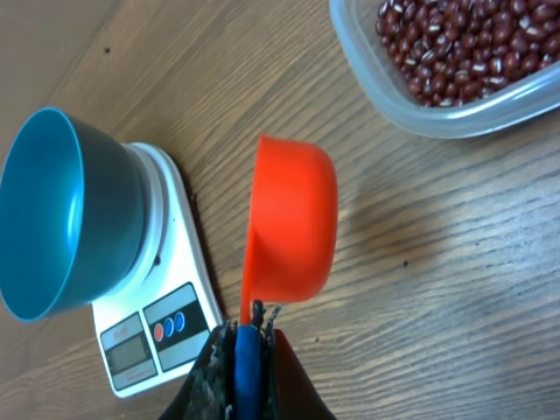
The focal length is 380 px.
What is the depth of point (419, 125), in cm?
15.0
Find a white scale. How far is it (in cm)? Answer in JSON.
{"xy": [158, 314], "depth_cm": 31.5}
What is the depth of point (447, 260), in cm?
20.3
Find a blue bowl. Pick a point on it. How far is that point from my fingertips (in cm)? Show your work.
Where the fingertips would meet: at (258, 347), depth ≈ 9.5 cm
Blue bowl: at (69, 219), depth ≈ 37.6 cm
Ahead = object depth - fingertip depth = 37.6 - 9.5 = 28.1 cm
Right of the fingertips ≈ -18.9 cm
Down from the fingertips ≈ -2.3 cm
Straight-line distance = √(ahead² + right² + down²) = √(28.1² + (-18.9)² + (-2.3)²) = 33.9 cm
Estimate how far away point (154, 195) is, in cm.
30.9
